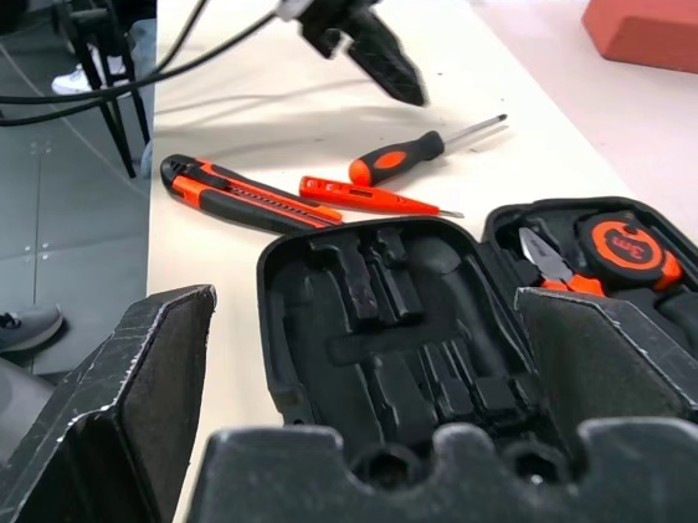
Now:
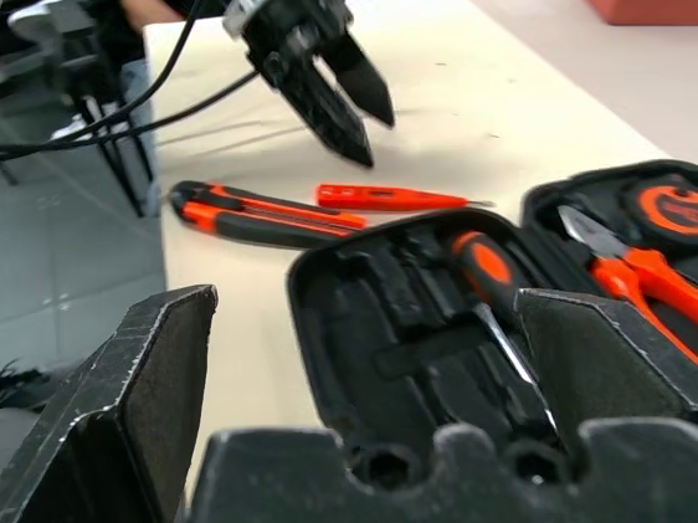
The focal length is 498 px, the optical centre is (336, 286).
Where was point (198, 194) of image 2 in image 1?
[187, 169]
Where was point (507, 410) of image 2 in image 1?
[437, 404]
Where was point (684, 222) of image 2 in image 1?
[627, 257]
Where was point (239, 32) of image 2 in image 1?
moved
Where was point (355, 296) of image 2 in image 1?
[320, 285]
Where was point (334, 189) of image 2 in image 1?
[317, 182]
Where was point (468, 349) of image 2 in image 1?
[413, 346]
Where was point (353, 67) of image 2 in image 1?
moved
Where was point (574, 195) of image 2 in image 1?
[535, 219]
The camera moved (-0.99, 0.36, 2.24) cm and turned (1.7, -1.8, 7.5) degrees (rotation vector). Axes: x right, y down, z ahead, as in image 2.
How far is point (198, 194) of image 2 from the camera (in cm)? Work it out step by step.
In image 1: (187, 169)
Lens distortion: small
Corrected for the turn = (187, 169) rotated by (-1.7, 1.8, -7.5) degrees = (192, 205)
Disparity in y = 205 - 194 = 11 px
Pixels from centre = 205 - 286 = -81 px
Depth = (focal length * move down - pixels from centre * move ahead) / disparity = (498 * 0.36 - (-81) * 2.24) / 11 = (179.28 - (-181.44)) / 11 = 360.72 / 11 = 32.8 cm
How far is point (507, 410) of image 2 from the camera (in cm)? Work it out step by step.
In image 1: (437, 404)
Lens distortion: small
Corrected for the turn = (437, 404) rotated by (-1.7, 1.8, -7.5) degrees = (470, 405)
Disparity in x = 470 - 507 = -37 px
Pixels from centre = 470 - 336 = 134 px
Depth = (focal length * move right - pixels from centre * move ahead) / disparity = (498 * (-0.99) - 134 * 2.24) / (-37) = (-493.02 - 300.16) / (-37) = -793.18 / (-37) = 21.4 cm
